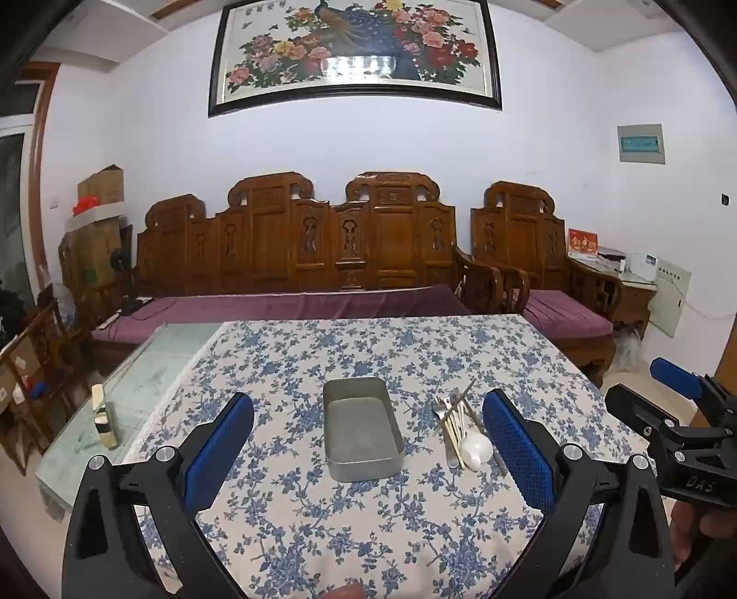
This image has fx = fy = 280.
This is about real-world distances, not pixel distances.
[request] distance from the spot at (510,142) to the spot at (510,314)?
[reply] 1.19 metres.
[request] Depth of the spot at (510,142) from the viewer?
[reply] 1.35 metres.
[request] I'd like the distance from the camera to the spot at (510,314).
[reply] 0.95 metres.
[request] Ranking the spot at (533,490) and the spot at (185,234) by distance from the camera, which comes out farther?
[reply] The spot at (185,234).
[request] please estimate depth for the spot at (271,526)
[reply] 0.30 metres.
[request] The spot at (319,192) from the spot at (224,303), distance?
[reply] 0.81 metres.
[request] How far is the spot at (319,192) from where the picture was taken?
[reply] 1.48 metres.
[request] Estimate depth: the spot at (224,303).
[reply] 1.39 metres.
